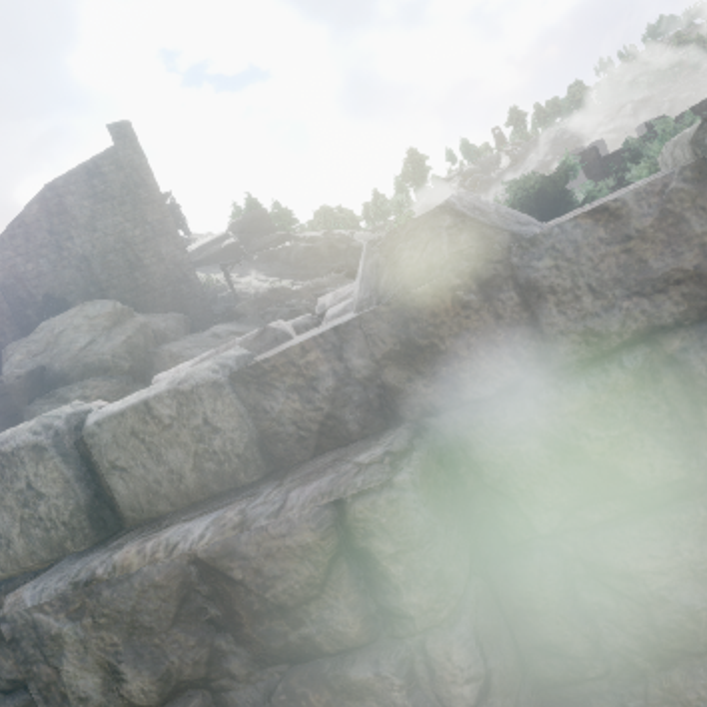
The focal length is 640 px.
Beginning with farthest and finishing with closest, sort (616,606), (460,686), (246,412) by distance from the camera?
(246,412) > (616,606) > (460,686)

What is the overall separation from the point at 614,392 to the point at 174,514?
4.25 feet

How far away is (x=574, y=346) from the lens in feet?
4.84

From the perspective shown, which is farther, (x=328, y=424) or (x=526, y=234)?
(x=328, y=424)

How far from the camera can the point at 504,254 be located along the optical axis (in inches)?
58.8

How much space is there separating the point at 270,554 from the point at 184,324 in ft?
115

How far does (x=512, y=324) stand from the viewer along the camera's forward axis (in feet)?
5.00

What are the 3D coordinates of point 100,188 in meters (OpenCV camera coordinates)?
(-14.04, -9.55, 39.07)

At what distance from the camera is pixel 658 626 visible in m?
1.57

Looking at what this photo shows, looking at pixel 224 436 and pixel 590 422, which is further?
pixel 224 436

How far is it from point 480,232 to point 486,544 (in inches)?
32.5

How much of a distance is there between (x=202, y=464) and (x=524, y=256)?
42.7 inches

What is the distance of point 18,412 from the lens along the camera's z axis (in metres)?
31.9

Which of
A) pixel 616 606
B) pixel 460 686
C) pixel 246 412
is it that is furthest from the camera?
pixel 246 412

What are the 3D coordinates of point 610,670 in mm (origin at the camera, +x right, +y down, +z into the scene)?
(688, 841, 1659)

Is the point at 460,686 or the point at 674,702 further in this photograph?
the point at 674,702

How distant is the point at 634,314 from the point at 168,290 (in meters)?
39.9

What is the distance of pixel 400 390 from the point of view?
66.3 inches

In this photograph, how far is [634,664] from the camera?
1.63m

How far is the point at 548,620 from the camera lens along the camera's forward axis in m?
1.69

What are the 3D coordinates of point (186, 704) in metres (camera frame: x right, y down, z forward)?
(-0.41, 0.89, 1.80)

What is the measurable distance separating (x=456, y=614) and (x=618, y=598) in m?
0.46

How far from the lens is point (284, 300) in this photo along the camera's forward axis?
128 ft
